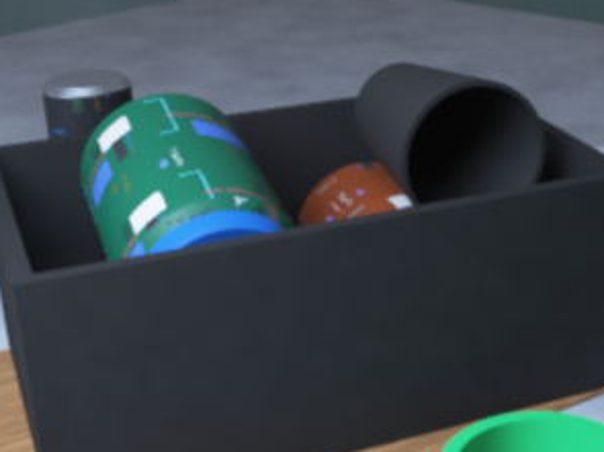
- the cup at pixel [451, 136] range from camera: 72.8 cm
- the cup at pixel [451, 136]–the spot at pixel [494, 250] distance: 14.0 cm
- estimated depth of the spot at pixel [142, 174]: 62.4 cm
- distance the spot at pixel [478, 371] to the spot at pixel [146, 354]: 16.6 cm
- the spot at pixel [146, 354] distance from viewpoint: 56.7 cm
- the spot at pixel [78, 426] distance from viewpoint: 56.9 cm
